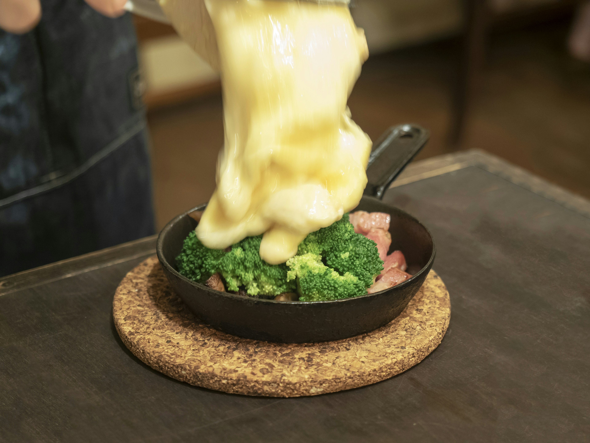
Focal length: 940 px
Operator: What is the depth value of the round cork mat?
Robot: About 51.1 centimetres.
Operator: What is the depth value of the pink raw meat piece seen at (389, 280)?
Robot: About 55.1 centimetres.
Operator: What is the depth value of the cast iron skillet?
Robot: About 50.0 centimetres.
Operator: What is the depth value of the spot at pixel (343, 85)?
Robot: About 51.2 centimetres.
